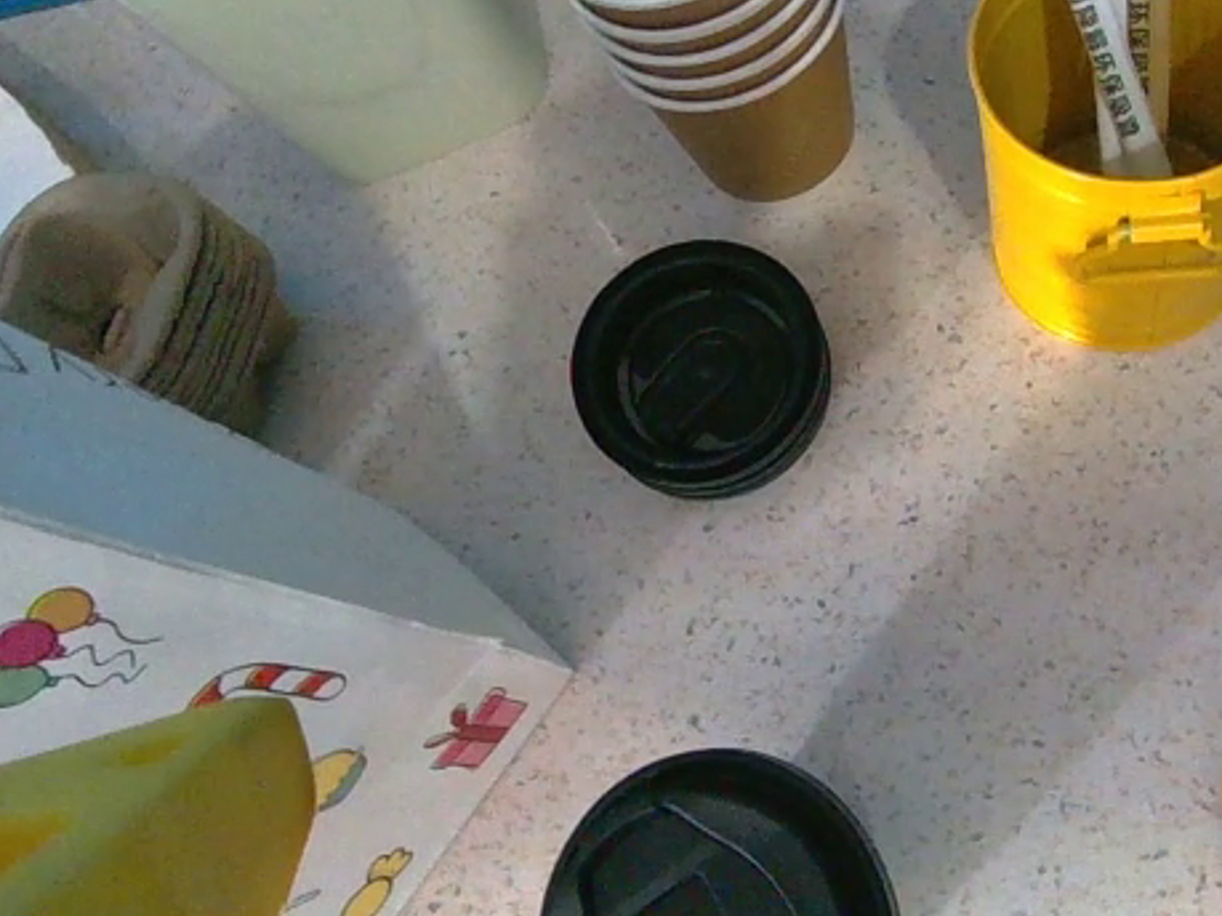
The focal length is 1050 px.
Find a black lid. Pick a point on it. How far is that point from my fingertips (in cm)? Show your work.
Where the fingertips would meet: pixel (764, 749), depth ≈ 9.3 cm
Black lid: pixel (720, 872), depth ≈ 23.9 cm
Forward = object depth - fingertip depth = 23.9 - 9.3 = 14.6 cm
Right of the fingertips ≈ -0.8 cm
Down from the fingertips ≈ 8.3 cm
Total distance = √(forward² + right² + down²) = √(14.6² + (-0.8)² + 8.3²) = 16.8 cm
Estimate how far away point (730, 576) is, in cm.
37.3
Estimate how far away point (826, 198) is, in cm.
42.4
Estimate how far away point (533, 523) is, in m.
0.402
